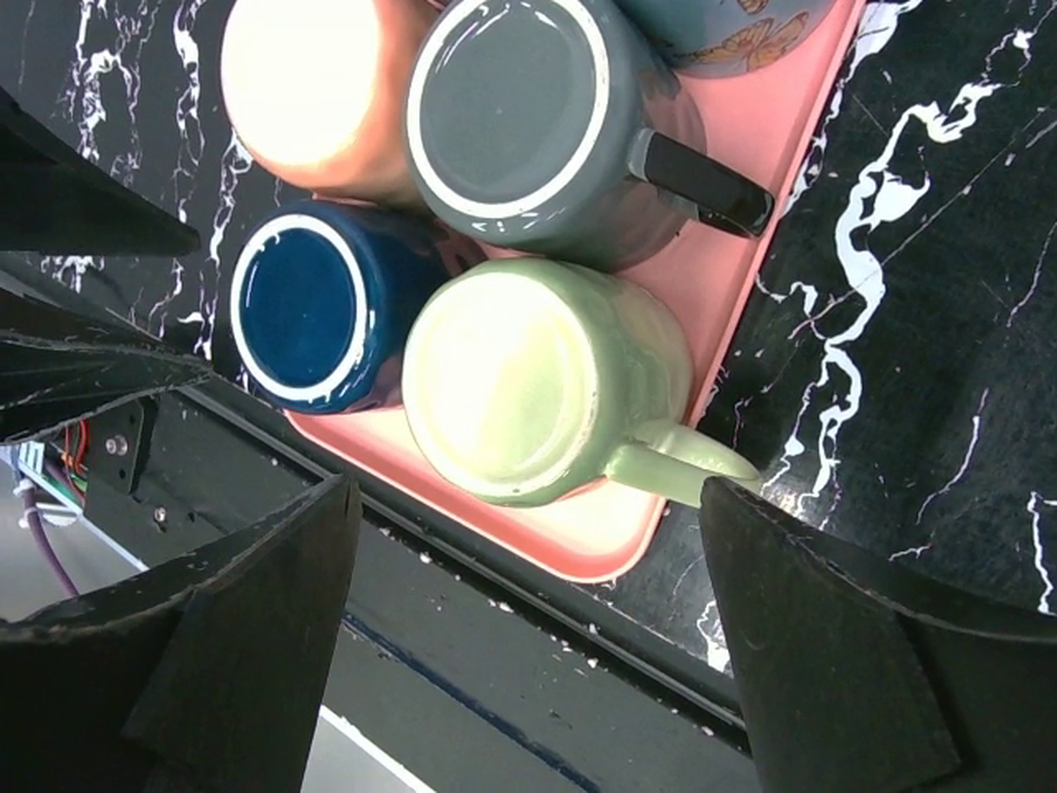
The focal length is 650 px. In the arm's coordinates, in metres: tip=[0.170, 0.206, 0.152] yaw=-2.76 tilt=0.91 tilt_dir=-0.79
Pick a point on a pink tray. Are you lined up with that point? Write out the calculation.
Pink tray: pixel (588, 537)
Spot straight below the gripper: (610, 456)
Offset right in the image ≈ -0.041 m
Offset up in the image ≈ -0.050 m
Image right, in the arm's axes = (cos(yaw), sin(yaw)) = (cos(-2.76), sin(-2.76)) = (-0.928, -0.372)
Image up, in the arm's axes = (-sin(yaw), cos(yaw)) = (0.372, -0.928)
Move = offset right × image right + offset up × image up = -0.041 × (-0.928, -0.372) + (-0.050) × (0.372, -0.928) = (0.019, 0.062) m
Target = tip + move = (0.170, 0.206) + (0.019, 0.062) = (0.189, 0.268) m
Distance to move = √(0.019² + 0.062²) = 0.065 m
Lined up (within 0.02 m)? 0.065 ≥ 0.02, so no
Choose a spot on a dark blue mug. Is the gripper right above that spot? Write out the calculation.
Dark blue mug: pixel (336, 280)
Spot straight below the gripper: (610, 456)
Offset right in the image ≈ -0.103 m
Offset up in the image ≈ 0.060 m
Image right, in the arm's axes = (cos(yaw), sin(yaw)) = (cos(-2.76), sin(-2.76)) = (-0.928, -0.372)
Image up, in the arm's axes = (-sin(yaw), cos(yaw)) = (0.372, -0.928)
Move = offset right × image right + offset up × image up = -0.103 × (-0.928, -0.372) + 0.060 × (0.372, -0.928) = (0.118, -0.017) m
Target = tip + move = (0.170, 0.206) + (0.118, -0.017) = (0.288, 0.189) m
Distance to move = √(0.118² + (-0.017)²) = 0.119 m
Lined up (within 0.02 m)? 0.119 ≥ 0.02, so no
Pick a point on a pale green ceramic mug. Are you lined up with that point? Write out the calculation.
Pale green ceramic mug: pixel (549, 370)
Spot straight below the gripper: (610, 456)
Offset right in the image ≈ -0.016 m
Offset up in the image ≈ 0.027 m
Image right, in the arm's axes = (cos(yaw), sin(yaw)) = (cos(-2.76), sin(-2.76)) = (-0.928, -0.372)
Image up, in the arm's axes = (-sin(yaw), cos(yaw)) = (0.372, -0.928)
Move = offset right × image right + offset up × image up = -0.016 × (-0.928, -0.372) + 0.027 × (0.372, -0.928) = (0.025, -0.019) m
Target = tip + move = (0.170, 0.206) + (0.025, -0.019) = (0.195, 0.187) m
Distance to move = √(0.025² + (-0.019)²) = 0.031 m
Lined up (within 0.02 m)? 0.031 ≥ 0.02, so no
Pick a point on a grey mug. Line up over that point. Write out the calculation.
Grey mug: pixel (555, 136)
Spot straight below the gripper: (610, 456)
Offset right in the image ≈ -0.013 m
Offset up in the image ≈ 0.096 m
Image right, in the arm's axes = (cos(yaw), sin(yaw)) = (cos(-2.76), sin(-2.76)) = (-0.928, -0.372)
Image up, in the arm's axes = (-sin(yaw), cos(yaw)) = (0.372, -0.928)
Move = offset right × image right + offset up × image up = -0.013 × (-0.928, -0.372) + 0.096 × (0.372, -0.928) = (0.048, -0.084) m
Target = tip + move = (0.170, 0.206) + (0.048, -0.084) = (0.218, 0.122) m
Distance to move = √(0.048² + (-0.084)²) = 0.097 m
Lined up before the move (within 0.02 m)? 0.097 ≥ 0.02, so no
